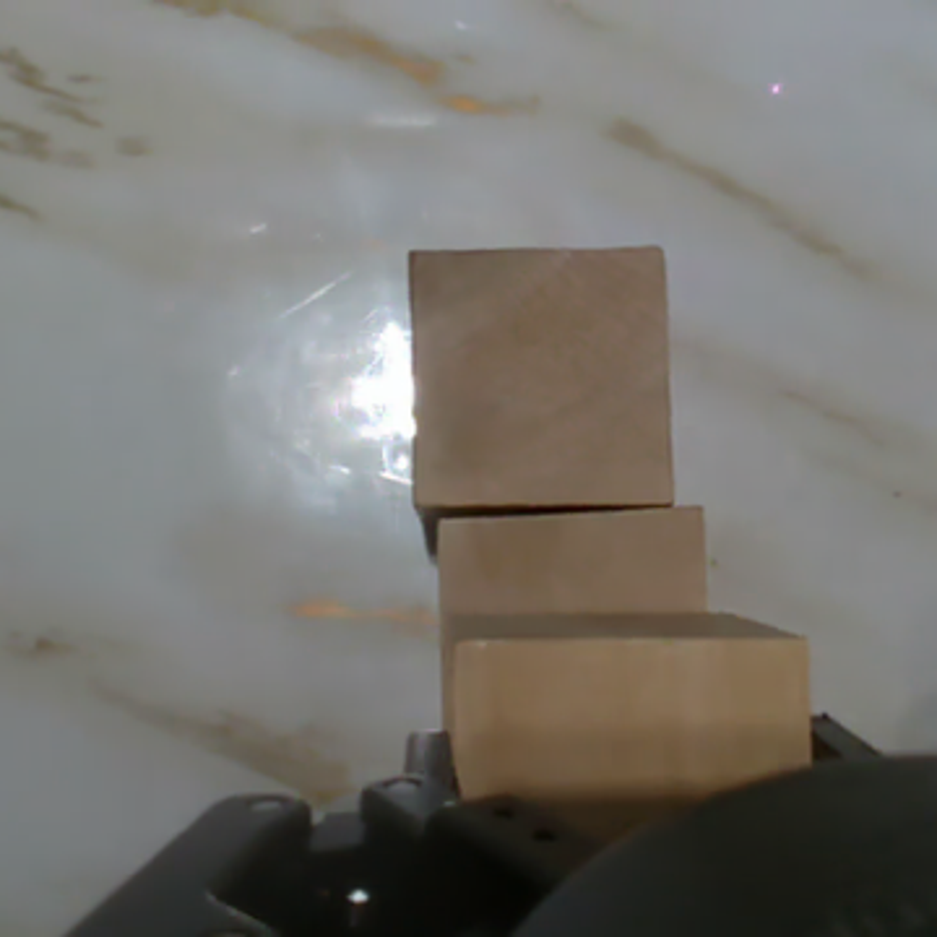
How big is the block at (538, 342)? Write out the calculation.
True size ≈ 5.7 cm
Edges: (536, 251), (544, 506)
Size in the image = √((544 - 536)² + (506 - 251)²) = 255 px
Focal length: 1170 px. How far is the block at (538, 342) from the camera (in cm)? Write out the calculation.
Depth = focal length · true size / size in the image = 1170 · 5.7 / 255 = 26.2 cm
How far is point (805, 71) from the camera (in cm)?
32.8
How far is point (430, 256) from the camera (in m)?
0.265
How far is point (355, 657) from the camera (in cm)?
31.5
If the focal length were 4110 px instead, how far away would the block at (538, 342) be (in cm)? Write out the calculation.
Depth = focal length · true size / size in the image = 4110 · 5.7 / 255 = 91.9 cm
